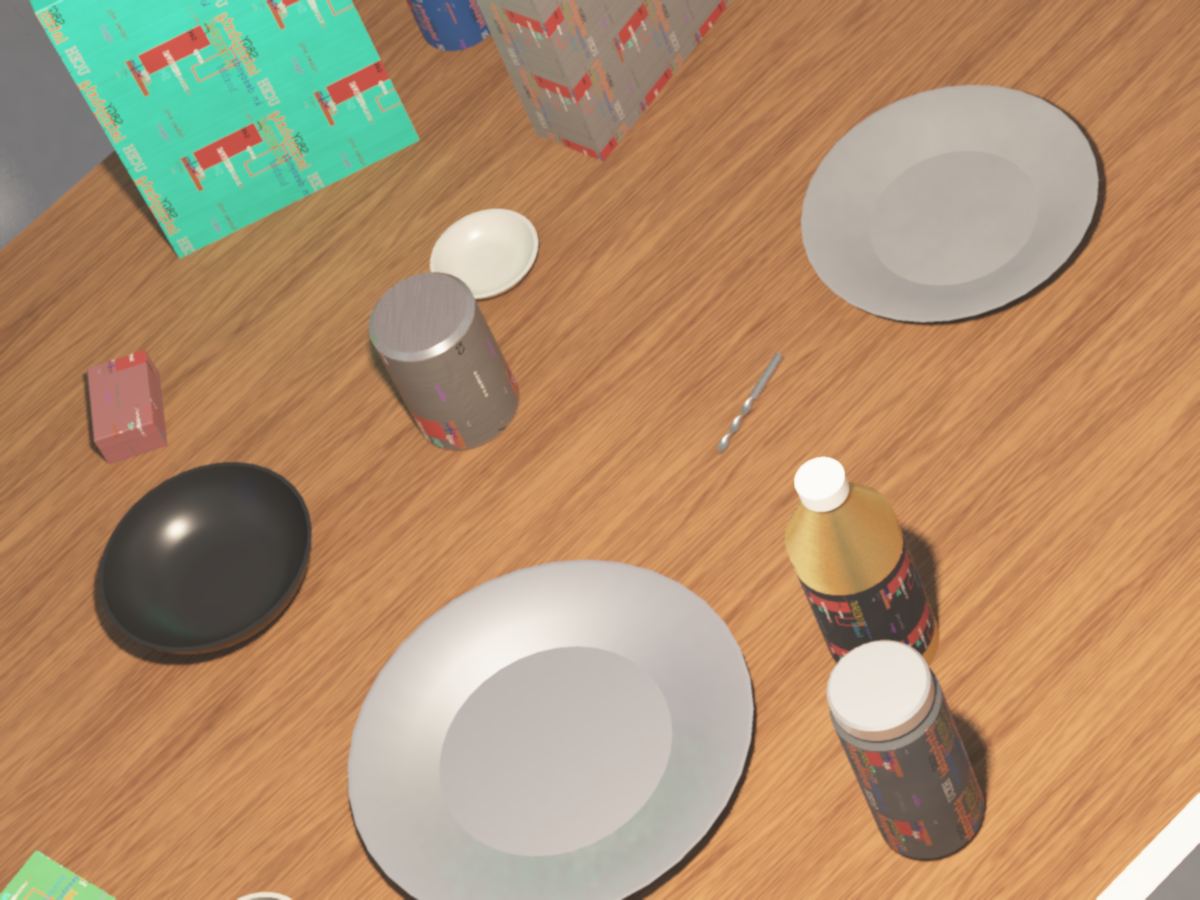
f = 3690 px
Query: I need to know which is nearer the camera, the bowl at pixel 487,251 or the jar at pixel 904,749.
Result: the jar
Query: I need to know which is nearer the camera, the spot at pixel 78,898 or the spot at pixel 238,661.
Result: the spot at pixel 78,898
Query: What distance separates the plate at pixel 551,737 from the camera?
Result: 2.35 meters
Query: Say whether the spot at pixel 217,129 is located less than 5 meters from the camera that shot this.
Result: yep
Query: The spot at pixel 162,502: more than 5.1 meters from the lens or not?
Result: nope
